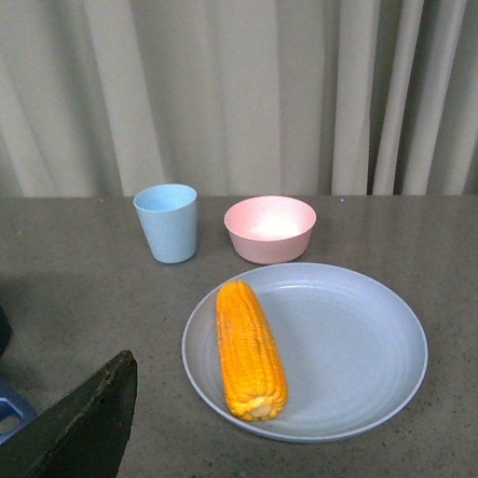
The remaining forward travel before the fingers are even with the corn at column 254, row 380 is 168 mm.
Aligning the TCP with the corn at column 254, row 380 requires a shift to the left.
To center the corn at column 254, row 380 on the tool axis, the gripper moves 27 mm to the left and 176 mm down.
